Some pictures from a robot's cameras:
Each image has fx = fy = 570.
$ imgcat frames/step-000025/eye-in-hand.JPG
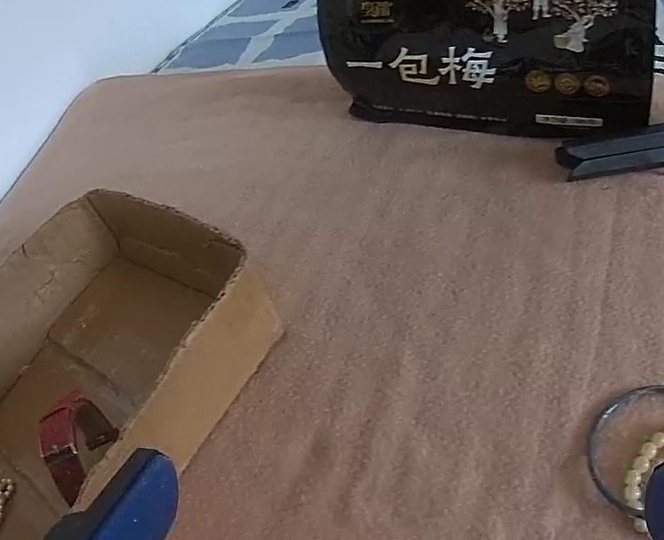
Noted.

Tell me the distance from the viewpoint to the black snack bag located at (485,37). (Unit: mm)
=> The black snack bag located at (485,37) is at a depth of 346 mm.
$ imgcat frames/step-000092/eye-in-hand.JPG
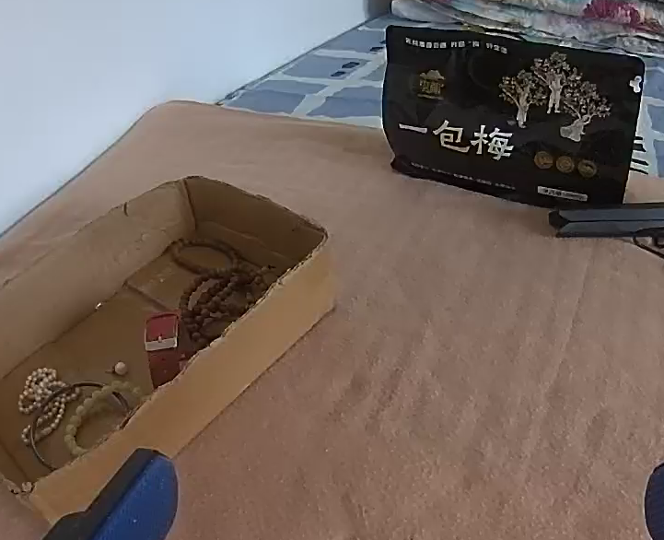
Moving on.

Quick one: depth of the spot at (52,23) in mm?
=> The distance from the camera to the spot at (52,23) is 538 mm.
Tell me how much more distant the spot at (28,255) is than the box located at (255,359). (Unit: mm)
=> The additional distance from the camera to the spot at (28,255), beyond the box located at (255,359), is 153 mm.
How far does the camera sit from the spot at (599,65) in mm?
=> Seen from the camera, the spot at (599,65) lies at a depth of 409 mm.
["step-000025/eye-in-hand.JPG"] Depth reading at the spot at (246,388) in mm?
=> From the lens, the spot at (246,388) is about 298 mm away.
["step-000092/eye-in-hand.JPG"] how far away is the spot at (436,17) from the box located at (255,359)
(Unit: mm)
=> The spot at (436,17) lies at a distance from the box located at (255,359) of about 993 mm.
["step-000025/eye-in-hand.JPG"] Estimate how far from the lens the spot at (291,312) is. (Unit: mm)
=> From the look of it, the spot at (291,312) is 327 mm from the camera.
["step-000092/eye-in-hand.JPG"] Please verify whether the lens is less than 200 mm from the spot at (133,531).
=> Yes.
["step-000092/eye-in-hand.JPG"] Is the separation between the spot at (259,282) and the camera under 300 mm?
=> No.
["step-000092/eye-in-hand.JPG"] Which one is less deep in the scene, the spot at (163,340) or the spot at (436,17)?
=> Between the spot at (163,340) and the spot at (436,17), the one that comes first in depth is the spot at (163,340).
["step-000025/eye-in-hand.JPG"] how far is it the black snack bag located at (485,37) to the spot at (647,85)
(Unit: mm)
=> The direct distance between the black snack bag located at (485,37) and the spot at (647,85) works out to 112 mm.
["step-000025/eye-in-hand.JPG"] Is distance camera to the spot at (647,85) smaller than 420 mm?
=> Yes.
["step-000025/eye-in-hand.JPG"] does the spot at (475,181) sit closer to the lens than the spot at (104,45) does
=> Yes.
